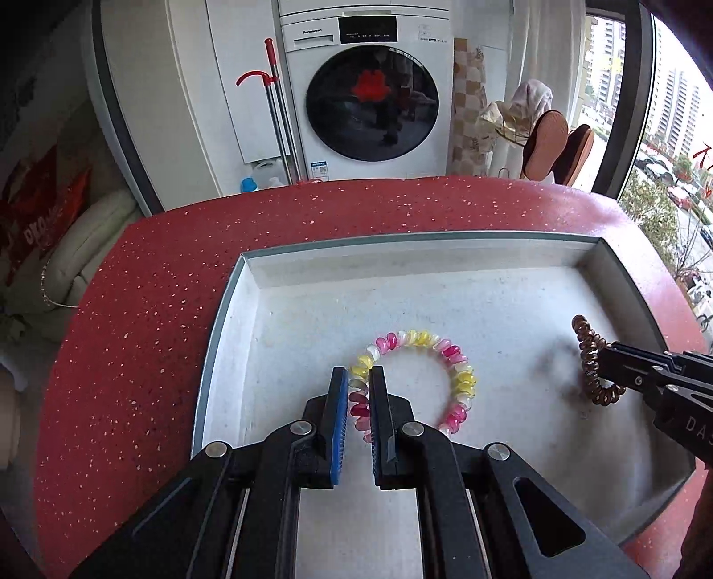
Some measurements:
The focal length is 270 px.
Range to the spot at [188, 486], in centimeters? 5
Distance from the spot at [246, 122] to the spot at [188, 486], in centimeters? 118
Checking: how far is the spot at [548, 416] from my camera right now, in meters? 0.12
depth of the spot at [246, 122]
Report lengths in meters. 0.85
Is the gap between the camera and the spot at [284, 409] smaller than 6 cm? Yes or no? no
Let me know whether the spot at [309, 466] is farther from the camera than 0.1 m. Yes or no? no
